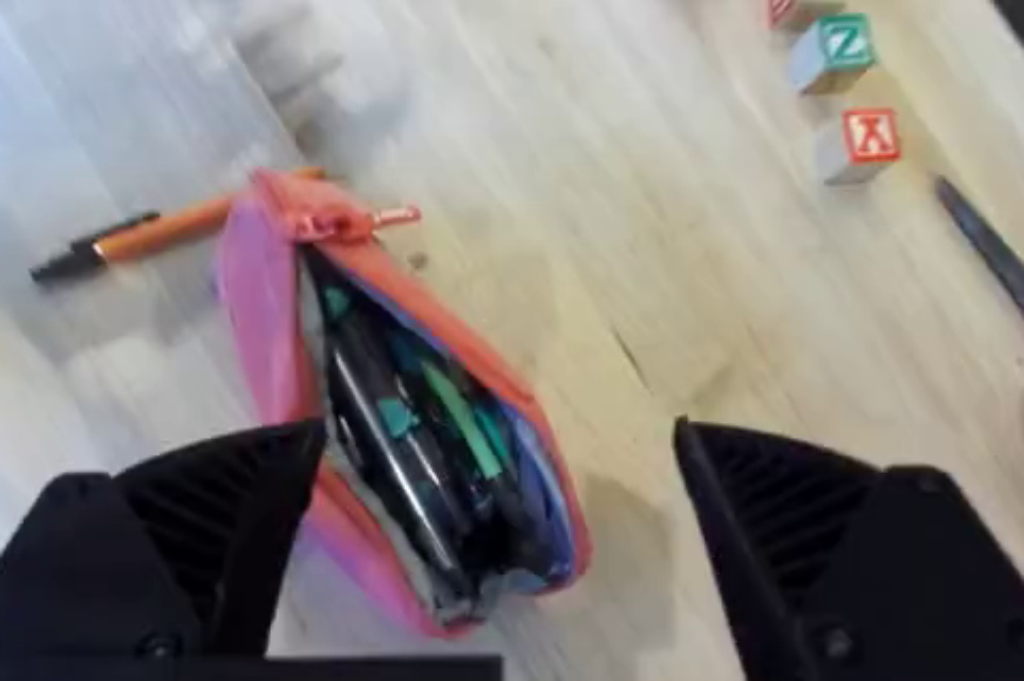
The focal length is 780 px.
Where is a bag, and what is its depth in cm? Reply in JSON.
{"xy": [448, 524], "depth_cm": 35.7}
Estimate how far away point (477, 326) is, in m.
0.40
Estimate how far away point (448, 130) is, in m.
0.41
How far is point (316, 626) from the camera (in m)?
0.37
